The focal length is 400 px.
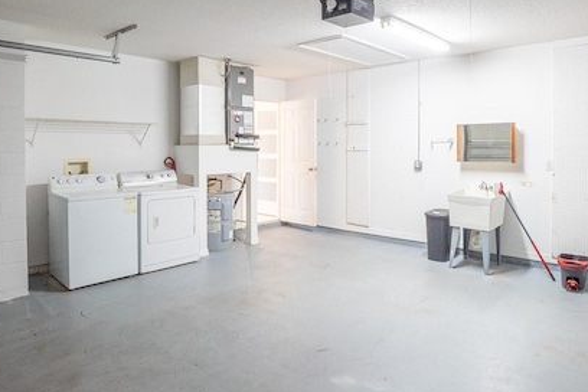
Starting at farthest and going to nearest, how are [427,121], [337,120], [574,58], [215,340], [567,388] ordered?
[337,120], [427,121], [574,58], [215,340], [567,388]

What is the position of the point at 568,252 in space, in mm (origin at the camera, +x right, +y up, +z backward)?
(3006, -612, -4236)

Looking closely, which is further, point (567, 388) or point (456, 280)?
point (456, 280)

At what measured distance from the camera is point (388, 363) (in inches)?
105

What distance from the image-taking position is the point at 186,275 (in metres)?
4.58

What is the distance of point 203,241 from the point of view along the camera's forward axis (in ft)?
17.5

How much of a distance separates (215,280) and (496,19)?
12.4 ft

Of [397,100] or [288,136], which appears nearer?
[397,100]

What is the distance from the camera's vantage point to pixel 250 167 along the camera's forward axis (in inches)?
223

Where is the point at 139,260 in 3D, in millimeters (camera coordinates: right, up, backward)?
(-1655, -666, -4585)

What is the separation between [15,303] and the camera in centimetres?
392

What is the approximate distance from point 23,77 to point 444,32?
4104mm

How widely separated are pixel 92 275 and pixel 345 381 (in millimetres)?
2917

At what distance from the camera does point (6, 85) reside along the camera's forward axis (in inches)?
149

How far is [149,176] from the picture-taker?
5021 millimetres

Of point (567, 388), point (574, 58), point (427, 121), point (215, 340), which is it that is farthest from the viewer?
point (427, 121)

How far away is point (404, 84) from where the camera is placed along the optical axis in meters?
5.37

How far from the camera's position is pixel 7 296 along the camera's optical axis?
4.00 meters

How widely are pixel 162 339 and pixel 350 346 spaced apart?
1.38 m

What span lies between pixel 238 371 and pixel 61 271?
262cm

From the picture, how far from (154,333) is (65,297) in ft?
4.34

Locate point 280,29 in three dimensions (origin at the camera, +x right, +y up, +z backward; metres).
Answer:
(-0.13, 1.66, -3.85)
